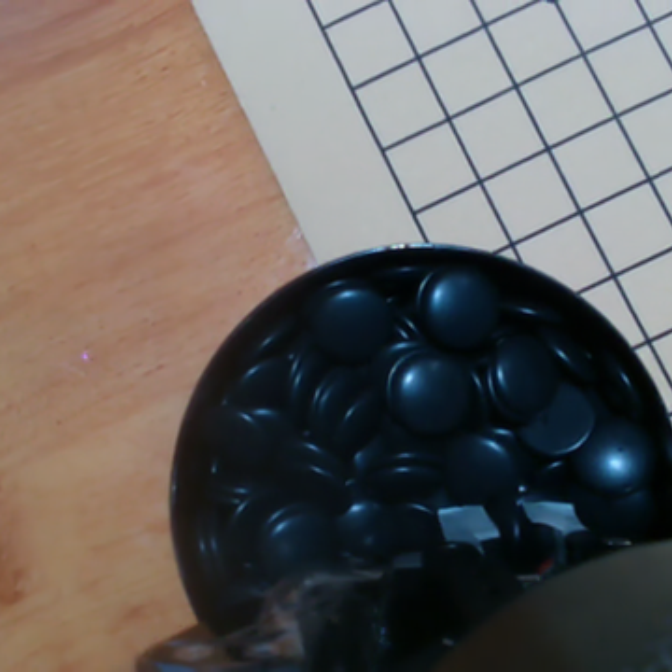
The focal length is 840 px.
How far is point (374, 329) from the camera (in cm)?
22.4
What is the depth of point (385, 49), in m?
0.273
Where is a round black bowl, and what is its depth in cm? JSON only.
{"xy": [422, 389], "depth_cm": 22.0}
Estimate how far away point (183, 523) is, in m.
0.216
